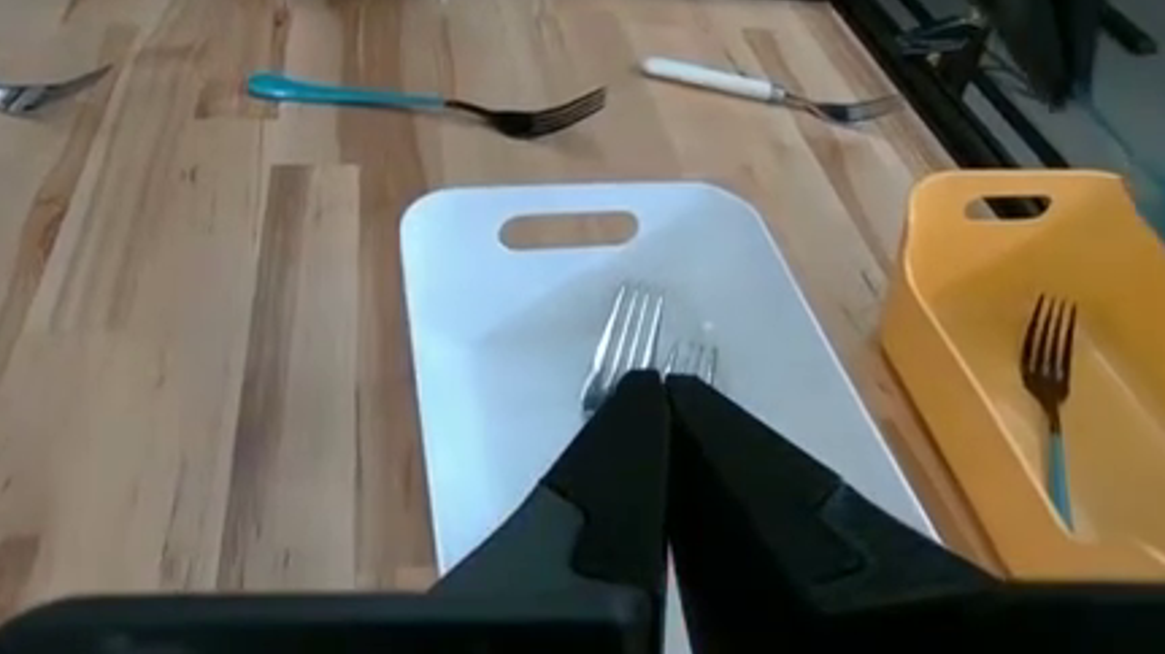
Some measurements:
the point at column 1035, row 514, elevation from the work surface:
0.045 meters.
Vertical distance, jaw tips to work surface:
0.207 meters.
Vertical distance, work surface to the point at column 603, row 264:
0.045 meters.
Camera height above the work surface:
0.292 meters.
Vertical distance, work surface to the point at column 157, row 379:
0.000 meters.
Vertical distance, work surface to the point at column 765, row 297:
0.067 meters.
